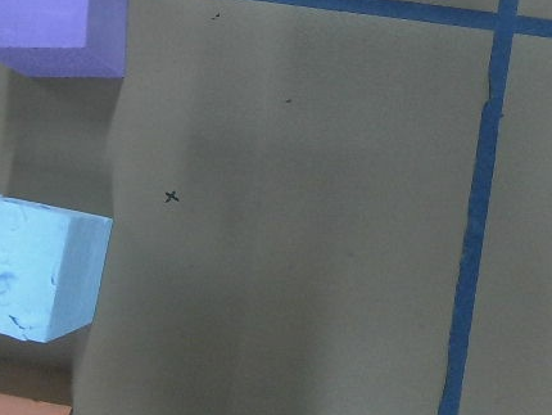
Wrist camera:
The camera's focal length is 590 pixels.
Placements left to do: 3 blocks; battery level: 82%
How much distance separates the camera from the point at (247, 258)? Tell me briefly. Answer: The depth is 13.0 in.
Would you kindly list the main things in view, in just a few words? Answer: Purple block, light blue block, blue tape
distance from camera to the point at (293, 222)? Tell me briefly. Answer: The point at (293, 222) sits about 13.0 in away.
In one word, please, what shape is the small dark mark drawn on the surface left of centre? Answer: Cross
Which one is more in the foreground, the point at (139, 253) or the blue block seen at (21, 265)? Tell me briefly. Answer: The blue block seen at (21, 265).
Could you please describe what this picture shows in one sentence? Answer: Coloured blocks sit along the left side of a dull grey-brown surface, with strips of blue tape crossing near the top right.
From this vantage point, how far off is the point at (505, 392)? Tell me briefly. Answer: Close to 12.7 in.
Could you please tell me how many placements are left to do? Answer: 3 blocks
